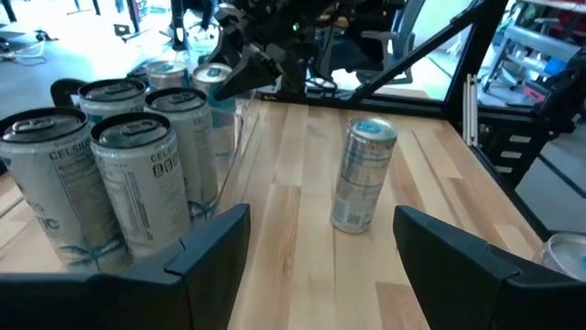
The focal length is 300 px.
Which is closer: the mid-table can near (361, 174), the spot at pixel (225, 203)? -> Looks like the mid-table can near (361, 174).
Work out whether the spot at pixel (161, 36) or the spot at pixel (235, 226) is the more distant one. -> I'd go with the spot at pixel (161, 36).
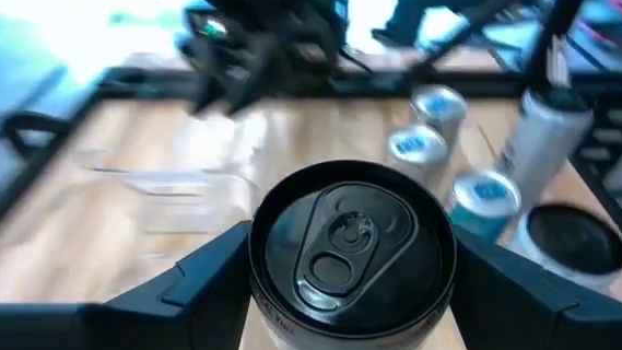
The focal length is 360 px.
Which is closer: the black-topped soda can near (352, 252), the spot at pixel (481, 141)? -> Looks like the black-topped soda can near (352, 252).
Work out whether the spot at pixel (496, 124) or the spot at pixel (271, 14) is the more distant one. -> I'd go with the spot at pixel (496, 124).
